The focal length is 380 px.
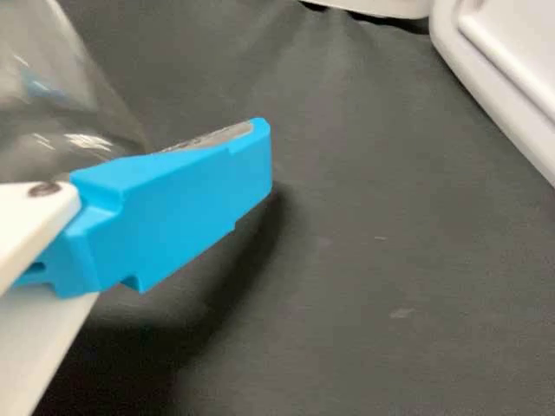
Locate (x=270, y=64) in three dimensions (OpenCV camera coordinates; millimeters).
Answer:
(-3, -107, 280)

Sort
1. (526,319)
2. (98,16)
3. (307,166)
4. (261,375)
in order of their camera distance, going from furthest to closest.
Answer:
(98,16), (307,166), (526,319), (261,375)

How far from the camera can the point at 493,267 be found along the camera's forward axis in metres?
0.20

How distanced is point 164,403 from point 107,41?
0.801ft

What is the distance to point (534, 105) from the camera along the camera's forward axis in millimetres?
241

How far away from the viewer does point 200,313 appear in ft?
0.53

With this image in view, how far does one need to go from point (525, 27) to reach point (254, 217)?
0.22 metres

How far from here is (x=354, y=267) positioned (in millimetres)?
186

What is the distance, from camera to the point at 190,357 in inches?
5.95

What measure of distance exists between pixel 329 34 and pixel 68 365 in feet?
0.96

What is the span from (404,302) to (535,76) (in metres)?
0.18

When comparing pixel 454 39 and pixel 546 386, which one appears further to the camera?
pixel 454 39

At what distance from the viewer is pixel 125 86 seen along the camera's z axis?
0.801 ft

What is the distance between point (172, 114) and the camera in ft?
0.77

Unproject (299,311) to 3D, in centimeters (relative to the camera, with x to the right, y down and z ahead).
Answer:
(1.1, 4.6, 16.9)

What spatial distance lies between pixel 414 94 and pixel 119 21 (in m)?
0.23

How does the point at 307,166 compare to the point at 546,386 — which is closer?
the point at 546,386

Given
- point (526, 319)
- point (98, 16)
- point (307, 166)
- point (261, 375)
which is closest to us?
point (261, 375)

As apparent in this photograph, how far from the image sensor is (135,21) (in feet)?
0.95

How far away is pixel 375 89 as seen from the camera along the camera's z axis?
279 millimetres

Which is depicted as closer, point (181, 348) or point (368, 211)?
point (181, 348)

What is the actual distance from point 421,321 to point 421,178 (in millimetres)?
91

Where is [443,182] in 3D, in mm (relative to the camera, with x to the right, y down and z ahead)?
(103, -16, 230)
